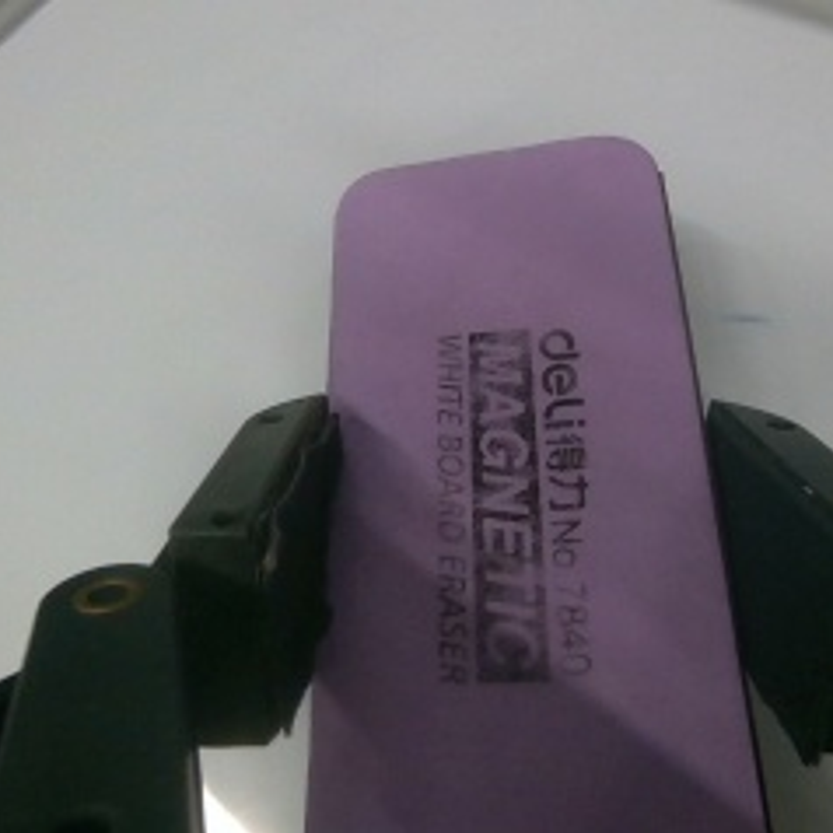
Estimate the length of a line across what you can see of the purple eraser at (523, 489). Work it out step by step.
True size ≈ 4.1 cm
Opposite edges: (341, 489), (708, 489)
Apparent size = 708 - 341 = 367 px
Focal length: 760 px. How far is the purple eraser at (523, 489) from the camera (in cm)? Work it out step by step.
Distance = focal length * true size / apparent size = 760 * 4.1 / 367 = 8.5 cm
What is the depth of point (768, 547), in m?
0.08
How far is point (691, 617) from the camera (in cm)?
7.8
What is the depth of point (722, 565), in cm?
8.0
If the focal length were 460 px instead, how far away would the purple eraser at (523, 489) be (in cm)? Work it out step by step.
Distance = focal length * true size / apparent size = 460 * 4.1 / 367 = 5.1 cm
